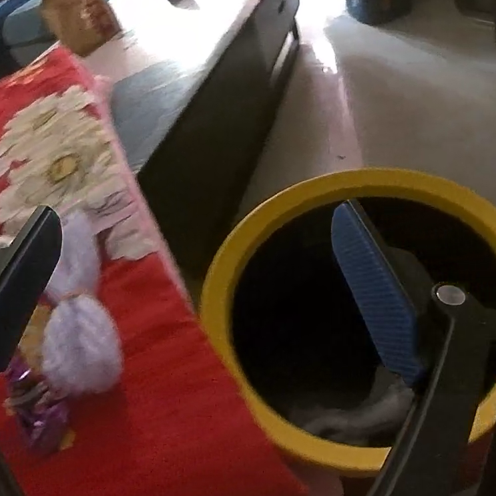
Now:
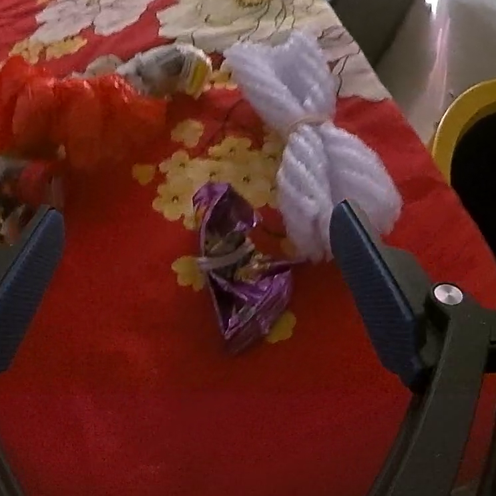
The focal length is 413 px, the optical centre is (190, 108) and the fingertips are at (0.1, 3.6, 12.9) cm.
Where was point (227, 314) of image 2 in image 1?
[30, 433]
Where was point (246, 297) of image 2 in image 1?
[35, 422]
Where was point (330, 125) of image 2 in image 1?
[82, 297]
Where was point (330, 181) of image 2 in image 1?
[69, 346]
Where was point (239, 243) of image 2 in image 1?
[30, 387]
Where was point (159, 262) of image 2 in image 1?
out of view
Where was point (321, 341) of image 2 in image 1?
[90, 448]
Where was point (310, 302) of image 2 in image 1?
[85, 421]
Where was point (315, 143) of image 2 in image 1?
[66, 315]
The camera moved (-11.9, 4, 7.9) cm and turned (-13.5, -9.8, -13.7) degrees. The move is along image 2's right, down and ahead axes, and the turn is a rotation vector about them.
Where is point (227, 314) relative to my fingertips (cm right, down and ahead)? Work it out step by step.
Same point in image 1: (30, 433)
Lens distortion: too large to triangulate
Depth ≈ 15.9 cm
Right of the camera ≈ 1.5 cm
Down from the camera ≈ 8.7 cm
From the fingertips = (right, down, depth) - fingertips = (1.5, 8.7, 15.9) - (0.1, 3.6, 12.9) = (1.4, 5.1, 3.0) cm
Is that point where the fingertips would close? no
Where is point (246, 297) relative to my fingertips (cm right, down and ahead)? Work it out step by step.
Same point in image 1: (35, 422)
Lens distortion: too large to triangulate
Depth ≈ 15.9 cm
Right of the camera ≈ 2.3 cm
Down from the camera ≈ 7.9 cm
From the fingertips = (right, down, depth) - fingertips = (2.3, 7.9, 15.9) - (0.1, 3.6, 12.9) = (2.2, 4.3, 3.0) cm
Is that point where the fingertips would close? no
